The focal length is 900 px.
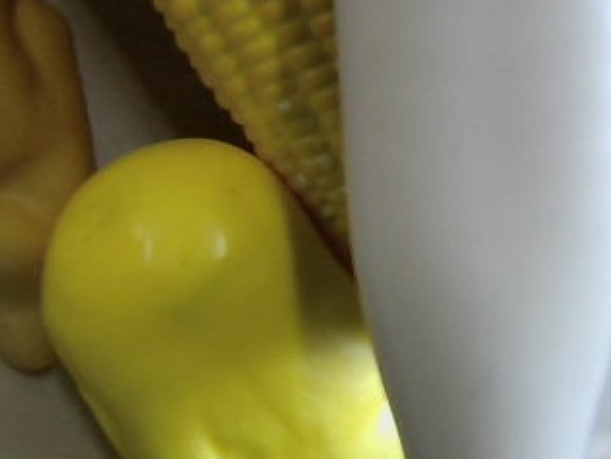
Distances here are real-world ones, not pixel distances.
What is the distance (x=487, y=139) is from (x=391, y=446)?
8.3cm

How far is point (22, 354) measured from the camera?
19.5 cm

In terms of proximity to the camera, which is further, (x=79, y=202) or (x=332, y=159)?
(x=79, y=202)

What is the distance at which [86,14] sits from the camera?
0.20 metres

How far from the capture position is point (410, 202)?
10.5 cm

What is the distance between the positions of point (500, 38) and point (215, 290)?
2.95 inches

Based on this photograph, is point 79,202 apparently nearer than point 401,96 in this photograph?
No

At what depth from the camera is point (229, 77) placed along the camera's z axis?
0.14m

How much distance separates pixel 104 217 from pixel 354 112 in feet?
0.21

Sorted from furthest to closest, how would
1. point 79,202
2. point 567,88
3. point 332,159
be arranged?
point 79,202, point 332,159, point 567,88

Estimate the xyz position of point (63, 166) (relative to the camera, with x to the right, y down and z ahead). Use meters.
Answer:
(-0.047, -0.012, 0.182)

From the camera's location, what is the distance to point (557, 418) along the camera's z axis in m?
0.11

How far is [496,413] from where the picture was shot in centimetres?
10.6

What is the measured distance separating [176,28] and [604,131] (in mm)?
74

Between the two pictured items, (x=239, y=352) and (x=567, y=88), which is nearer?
(x=567, y=88)

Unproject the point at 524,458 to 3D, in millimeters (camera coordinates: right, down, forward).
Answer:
(26, 27, 107)

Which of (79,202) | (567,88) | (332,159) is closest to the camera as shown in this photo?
(567,88)

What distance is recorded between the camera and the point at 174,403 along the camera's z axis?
0.16 meters

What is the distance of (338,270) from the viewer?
0.521 ft

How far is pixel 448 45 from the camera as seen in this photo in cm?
9.9

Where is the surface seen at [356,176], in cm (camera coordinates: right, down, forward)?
(0.6, -0.7, 11.2)

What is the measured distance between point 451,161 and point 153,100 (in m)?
0.12

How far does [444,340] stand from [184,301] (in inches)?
2.42
